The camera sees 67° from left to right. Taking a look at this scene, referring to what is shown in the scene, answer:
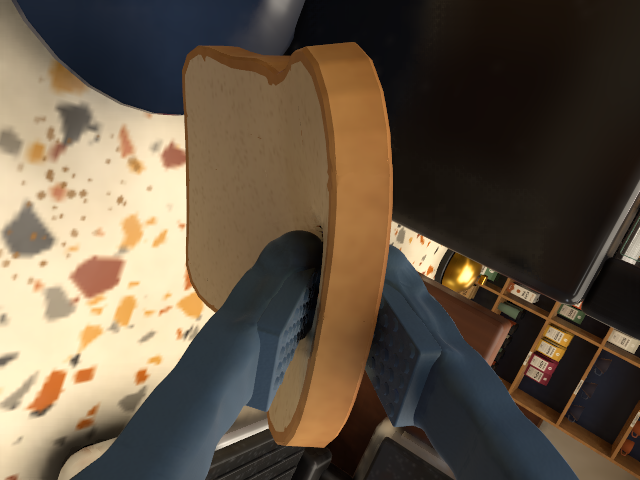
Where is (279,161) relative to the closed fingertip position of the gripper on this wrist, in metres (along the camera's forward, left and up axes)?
(0.002, 0.015, 0.034)

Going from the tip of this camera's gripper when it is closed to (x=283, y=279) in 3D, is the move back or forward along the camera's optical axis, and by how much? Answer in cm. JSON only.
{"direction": "back", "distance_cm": 2.5}

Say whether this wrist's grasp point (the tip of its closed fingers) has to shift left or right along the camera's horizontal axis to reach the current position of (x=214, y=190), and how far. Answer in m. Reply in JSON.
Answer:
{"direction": "left", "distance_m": 0.042}

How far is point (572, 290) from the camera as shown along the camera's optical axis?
0.18 meters

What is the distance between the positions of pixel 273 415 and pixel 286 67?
0.320 ft

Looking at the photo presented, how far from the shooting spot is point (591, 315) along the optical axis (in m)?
0.18

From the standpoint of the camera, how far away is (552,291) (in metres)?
0.18

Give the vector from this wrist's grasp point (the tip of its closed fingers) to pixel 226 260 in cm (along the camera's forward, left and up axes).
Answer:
(4.3, 3.8, 0.4)

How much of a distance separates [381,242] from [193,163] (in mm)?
108

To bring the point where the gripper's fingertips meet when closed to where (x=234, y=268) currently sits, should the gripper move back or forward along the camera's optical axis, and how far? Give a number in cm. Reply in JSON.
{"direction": "forward", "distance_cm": 3.9}

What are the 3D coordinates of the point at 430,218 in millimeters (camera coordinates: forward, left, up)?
(210, -48, 9)

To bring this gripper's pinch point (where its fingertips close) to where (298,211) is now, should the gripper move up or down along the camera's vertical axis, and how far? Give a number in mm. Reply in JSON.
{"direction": "up", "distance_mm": 19}

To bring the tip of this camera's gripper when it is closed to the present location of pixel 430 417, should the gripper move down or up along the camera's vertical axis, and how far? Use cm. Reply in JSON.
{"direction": "down", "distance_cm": 2.5}

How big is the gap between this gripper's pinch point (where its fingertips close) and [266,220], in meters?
0.03

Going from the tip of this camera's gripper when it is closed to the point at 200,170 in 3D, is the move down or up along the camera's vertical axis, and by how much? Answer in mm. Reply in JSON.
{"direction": "up", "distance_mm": 38}

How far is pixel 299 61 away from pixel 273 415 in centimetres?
9.9

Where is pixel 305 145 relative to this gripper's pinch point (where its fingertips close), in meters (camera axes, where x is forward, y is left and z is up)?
(-0.019, 0.007, 0.034)

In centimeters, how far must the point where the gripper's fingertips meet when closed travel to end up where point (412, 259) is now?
46.8

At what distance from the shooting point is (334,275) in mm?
103

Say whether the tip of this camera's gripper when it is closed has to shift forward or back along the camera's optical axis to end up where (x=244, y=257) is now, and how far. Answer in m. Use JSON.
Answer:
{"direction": "forward", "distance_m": 0.033}
